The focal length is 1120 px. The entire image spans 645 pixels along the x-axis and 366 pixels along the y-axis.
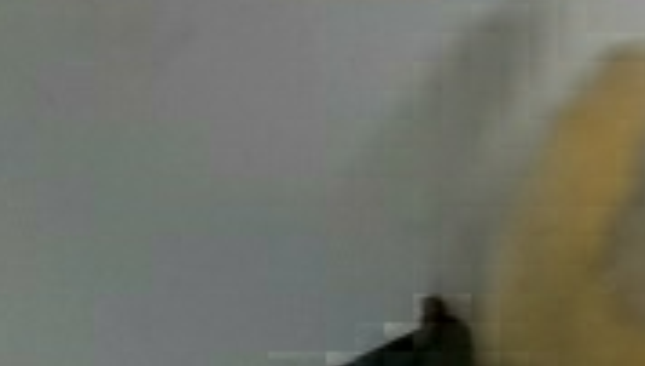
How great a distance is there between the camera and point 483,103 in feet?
0.560

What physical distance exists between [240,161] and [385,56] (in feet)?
0.089

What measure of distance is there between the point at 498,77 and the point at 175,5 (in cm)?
5.1

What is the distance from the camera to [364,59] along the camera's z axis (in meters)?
0.170

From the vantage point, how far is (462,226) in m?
0.174

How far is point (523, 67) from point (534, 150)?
1.4cm

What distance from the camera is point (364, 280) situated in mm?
172

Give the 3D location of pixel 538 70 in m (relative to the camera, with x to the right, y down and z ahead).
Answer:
(0.033, -0.017, 0.169)

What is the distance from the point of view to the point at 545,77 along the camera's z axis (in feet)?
0.555

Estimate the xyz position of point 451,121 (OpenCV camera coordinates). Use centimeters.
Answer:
(2.0, -0.9, 17.1)

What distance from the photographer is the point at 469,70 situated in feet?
0.555

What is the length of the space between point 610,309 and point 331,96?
5.2cm

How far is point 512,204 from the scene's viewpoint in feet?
0.569

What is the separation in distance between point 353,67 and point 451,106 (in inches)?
0.64

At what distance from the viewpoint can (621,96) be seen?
0.545ft

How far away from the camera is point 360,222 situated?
17.1 centimetres

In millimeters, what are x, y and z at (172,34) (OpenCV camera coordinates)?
(-23, -23, 173)
